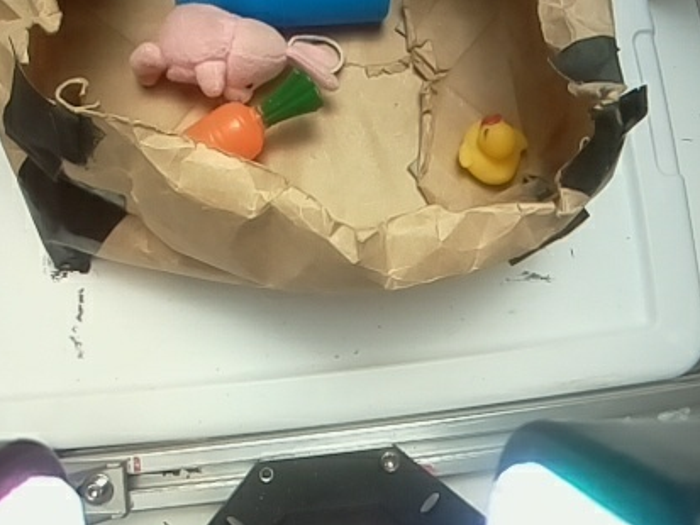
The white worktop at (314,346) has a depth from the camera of 29.1 centimeters.
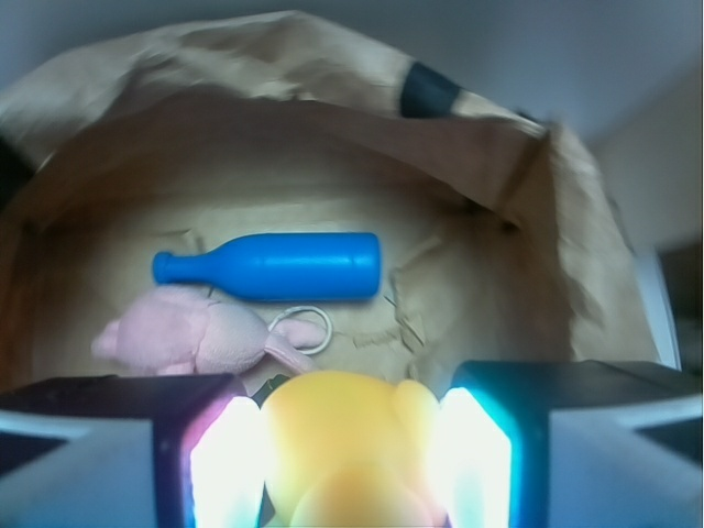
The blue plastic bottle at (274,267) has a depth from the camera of 17.1 centimeters.
